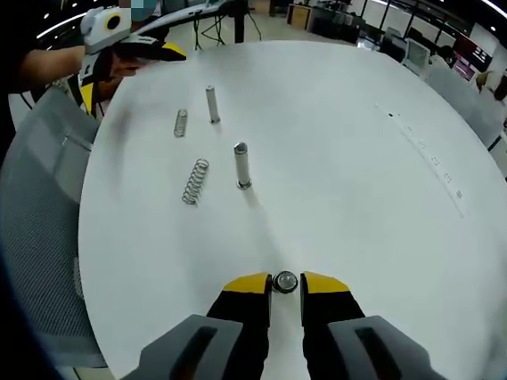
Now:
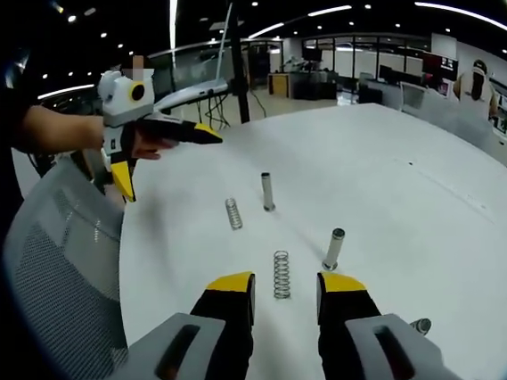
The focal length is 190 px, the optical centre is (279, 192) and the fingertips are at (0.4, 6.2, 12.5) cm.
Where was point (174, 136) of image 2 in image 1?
[145, 55]
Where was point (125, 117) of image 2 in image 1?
[101, 44]
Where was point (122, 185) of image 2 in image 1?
[85, 103]
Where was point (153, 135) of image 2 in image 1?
[128, 55]
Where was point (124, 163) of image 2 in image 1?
[90, 85]
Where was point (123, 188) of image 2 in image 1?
[86, 105]
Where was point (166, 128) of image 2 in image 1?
[138, 48]
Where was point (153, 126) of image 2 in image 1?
[127, 48]
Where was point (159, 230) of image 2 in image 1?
[122, 138]
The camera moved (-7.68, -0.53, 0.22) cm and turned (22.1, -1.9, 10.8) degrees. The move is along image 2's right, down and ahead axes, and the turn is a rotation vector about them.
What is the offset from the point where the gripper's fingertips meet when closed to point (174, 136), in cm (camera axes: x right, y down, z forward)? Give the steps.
In image 1: (145, 55)
Lens distortion: too large to triangulate
Depth by eye ≈ 23.9 cm
Right of the camera ≈ -15.4 cm
Down from the camera ≈ -8.3 cm
From the fingertips = (right, down, depth) - fingertips = (-15.4, -8.3, 23.9) - (0.4, 6.2, 12.5) = (-15.8, -14.5, 11.4) cm
Between the fingers? no
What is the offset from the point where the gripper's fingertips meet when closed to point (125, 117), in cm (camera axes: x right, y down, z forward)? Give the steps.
In image 1: (101, 44)
Lens distortion: too large to triangulate
Depth by eye ≈ 17.1 cm
Right of the camera ≈ -20.1 cm
Down from the camera ≈ -9.8 cm
From the fingertips = (right, down, depth) - fingertips = (-20.1, -9.8, 17.1) - (0.4, 6.2, 12.5) = (-20.5, -16.0, 4.6) cm
Between the fingers? no
